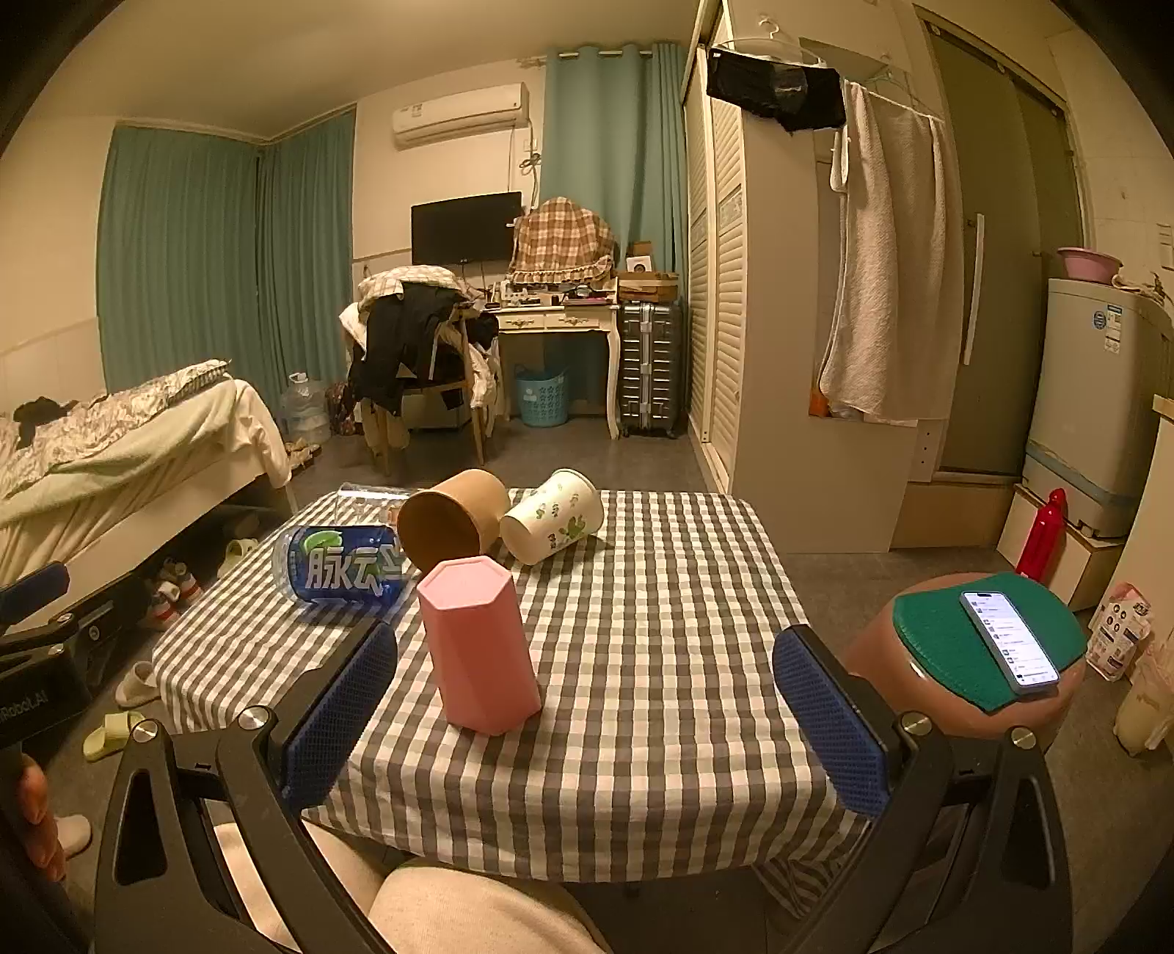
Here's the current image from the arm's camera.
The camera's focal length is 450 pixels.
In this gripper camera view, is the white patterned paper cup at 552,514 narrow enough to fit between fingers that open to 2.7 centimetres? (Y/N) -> N
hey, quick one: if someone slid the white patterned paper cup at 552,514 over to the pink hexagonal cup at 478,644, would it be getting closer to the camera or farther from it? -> closer
